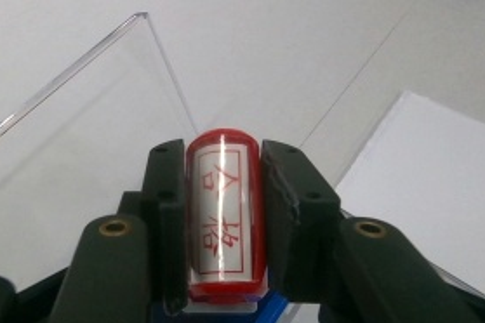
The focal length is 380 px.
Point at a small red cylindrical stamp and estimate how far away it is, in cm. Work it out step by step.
Pixel: (223, 158)
Edges: (223, 129), (228, 302)
Size in pixels = √((228 − 223)² + (302 − 129)²) = 173 px
Actual size ≈ 4.9 cm
Depth = focal length × actual size ÷ size in pixels = 380 × 4.9 ÷ 173 = 10.8 cm
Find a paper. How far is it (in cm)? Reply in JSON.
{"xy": [445, 177], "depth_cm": 21.9}
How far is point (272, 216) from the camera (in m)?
0.100
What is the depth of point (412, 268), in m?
0.067
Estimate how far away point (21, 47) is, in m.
0.284
